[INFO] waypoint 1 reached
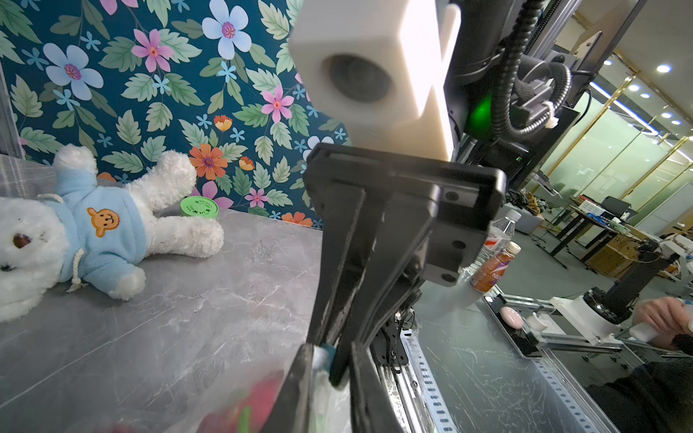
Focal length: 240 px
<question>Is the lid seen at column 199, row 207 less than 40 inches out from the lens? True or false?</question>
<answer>True</answer>
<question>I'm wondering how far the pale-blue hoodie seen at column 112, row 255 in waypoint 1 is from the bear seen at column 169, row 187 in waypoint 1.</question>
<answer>Roughly 5.2 inches</answer>
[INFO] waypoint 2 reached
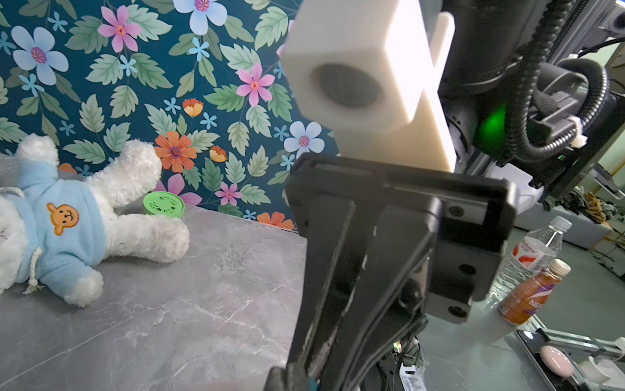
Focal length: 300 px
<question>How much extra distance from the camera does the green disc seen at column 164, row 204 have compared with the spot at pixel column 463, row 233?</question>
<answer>Roughly 14.6 inches</answer>
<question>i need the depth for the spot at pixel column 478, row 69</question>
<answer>Roughly 6.2 inches</answer>
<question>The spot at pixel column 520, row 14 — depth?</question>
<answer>Roughly 5.7 inches</answer>
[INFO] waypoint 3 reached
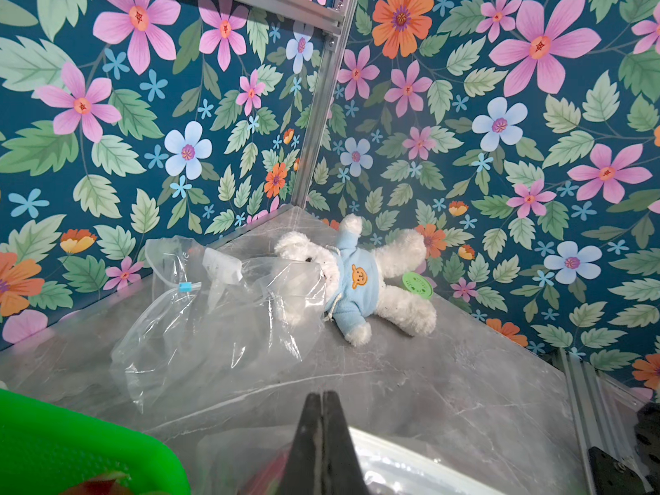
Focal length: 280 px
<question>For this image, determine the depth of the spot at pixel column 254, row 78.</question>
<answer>Roughly 18.9 inches</answer>
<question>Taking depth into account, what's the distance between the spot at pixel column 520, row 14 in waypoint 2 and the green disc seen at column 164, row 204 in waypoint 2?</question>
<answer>Roughly 20.1 inches</answer>
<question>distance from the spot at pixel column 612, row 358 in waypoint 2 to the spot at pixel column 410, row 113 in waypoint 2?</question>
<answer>Roughly 40.7 inches</answer>
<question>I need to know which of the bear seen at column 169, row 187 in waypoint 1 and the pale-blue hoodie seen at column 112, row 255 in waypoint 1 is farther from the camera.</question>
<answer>The bear</answer>
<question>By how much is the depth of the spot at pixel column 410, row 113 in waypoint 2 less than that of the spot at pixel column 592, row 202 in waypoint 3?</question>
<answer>16.9 inches</answer>
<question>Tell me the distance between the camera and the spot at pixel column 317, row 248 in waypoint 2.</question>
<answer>Roughly 4.8 inches</answer>
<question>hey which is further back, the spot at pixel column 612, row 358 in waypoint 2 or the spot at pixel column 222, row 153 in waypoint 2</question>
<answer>The spot at pixel column 612, row 358 in waypoint 2</answer>
